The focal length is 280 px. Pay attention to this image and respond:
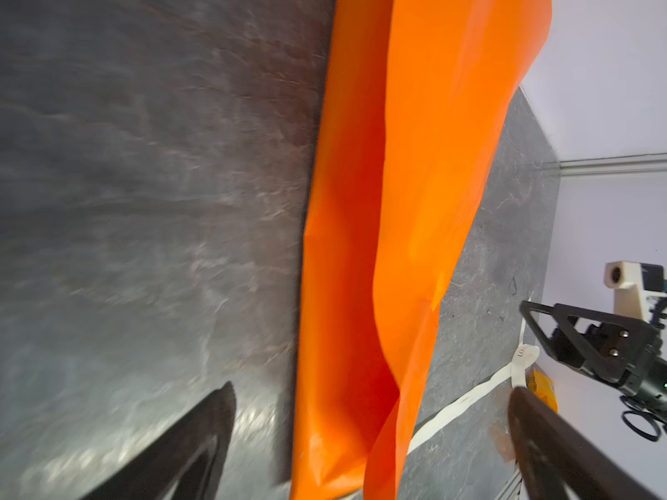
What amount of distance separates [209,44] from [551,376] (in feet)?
2.989

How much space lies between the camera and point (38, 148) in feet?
0.409

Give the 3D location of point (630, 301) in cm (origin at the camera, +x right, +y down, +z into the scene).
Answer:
(35.3, 5.7, 29.5)

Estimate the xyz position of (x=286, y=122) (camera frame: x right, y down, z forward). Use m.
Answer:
(-0.029, -0.077, 0.185)

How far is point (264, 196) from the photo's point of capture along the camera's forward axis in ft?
0.596

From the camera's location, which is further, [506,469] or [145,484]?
[506,469]

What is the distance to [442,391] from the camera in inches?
13.95

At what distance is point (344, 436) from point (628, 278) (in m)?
0.364

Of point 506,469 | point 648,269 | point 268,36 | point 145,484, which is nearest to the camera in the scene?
point 145,484

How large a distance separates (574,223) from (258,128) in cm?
81.8

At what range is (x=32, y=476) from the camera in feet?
0.443

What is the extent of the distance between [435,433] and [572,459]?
347mm

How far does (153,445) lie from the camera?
0.074 meters

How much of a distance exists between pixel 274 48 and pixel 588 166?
0.817 meters

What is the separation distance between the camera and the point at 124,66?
0.446 feet

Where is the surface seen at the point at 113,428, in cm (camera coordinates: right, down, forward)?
(-10.4, 8.0, 14.9)

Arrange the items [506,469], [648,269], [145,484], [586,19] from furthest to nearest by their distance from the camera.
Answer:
[506,469] → [586,19] → [648,269] → [145,484]

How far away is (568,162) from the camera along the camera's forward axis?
0.655 m

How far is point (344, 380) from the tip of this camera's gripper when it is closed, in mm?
117

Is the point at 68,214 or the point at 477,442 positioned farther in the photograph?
the point at 477,442

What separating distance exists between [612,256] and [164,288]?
86.7cm

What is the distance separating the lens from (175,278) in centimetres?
15.8

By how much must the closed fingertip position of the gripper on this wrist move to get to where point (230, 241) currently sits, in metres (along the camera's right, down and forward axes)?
(-0.069, -0.054, 0.078)

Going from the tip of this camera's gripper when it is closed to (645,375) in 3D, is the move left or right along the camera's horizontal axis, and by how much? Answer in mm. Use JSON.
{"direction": "right", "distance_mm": 309}

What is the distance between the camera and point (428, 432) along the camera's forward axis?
13.41 inches

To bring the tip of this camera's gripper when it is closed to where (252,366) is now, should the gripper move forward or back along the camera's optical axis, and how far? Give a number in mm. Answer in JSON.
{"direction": "forward", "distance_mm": 95}
